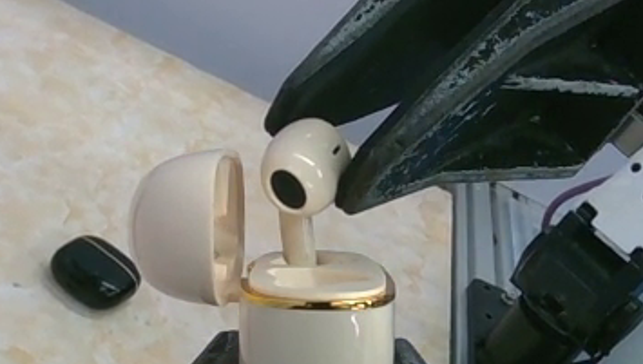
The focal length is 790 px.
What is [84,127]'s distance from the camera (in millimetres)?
635

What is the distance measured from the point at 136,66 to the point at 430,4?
0.63m

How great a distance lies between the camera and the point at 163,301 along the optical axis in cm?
51.9

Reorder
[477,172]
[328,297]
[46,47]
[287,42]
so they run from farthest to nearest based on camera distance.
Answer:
[287,42] > [46,47] > [477,172] > [328,297]

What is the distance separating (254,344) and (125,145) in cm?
56.0

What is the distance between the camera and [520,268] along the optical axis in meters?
0.55

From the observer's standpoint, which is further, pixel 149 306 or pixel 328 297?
pixel 149 306

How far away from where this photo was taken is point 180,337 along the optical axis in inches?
19.66

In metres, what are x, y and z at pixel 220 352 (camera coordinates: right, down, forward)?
(-0.017, 0.029, 0.129)

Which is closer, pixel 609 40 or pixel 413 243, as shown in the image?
pixel 609 40

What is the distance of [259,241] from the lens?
0.62 metres

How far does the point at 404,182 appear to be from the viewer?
5.78 inches

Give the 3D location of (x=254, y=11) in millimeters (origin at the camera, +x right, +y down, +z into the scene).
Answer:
(-70, -174, 830)

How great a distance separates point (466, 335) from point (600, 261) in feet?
0.49

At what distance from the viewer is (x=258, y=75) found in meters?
0.86

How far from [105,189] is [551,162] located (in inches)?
18.12

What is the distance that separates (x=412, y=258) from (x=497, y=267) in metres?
0.10

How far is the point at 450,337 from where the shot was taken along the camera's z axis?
0.63 metres

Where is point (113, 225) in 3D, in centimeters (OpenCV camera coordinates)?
(-14.9, 3.2, 55.7)

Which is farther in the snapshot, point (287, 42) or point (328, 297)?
point (287, 42)

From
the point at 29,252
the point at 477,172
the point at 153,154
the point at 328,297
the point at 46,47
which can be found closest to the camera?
the point at 328,297

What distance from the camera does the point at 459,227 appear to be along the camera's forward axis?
2.552 feet

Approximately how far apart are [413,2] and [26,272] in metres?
0.40
